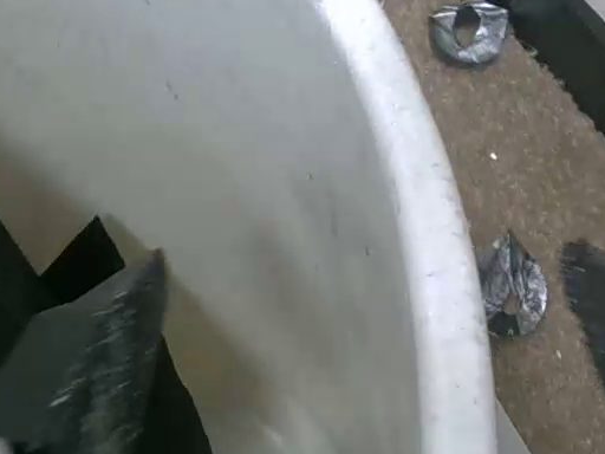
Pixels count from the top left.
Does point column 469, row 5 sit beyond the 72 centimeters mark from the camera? No
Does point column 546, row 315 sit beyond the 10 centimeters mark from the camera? Yes
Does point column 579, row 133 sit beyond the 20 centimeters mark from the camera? Yes
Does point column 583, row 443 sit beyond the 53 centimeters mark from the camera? No
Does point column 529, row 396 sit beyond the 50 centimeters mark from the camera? No
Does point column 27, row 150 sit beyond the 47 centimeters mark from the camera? No
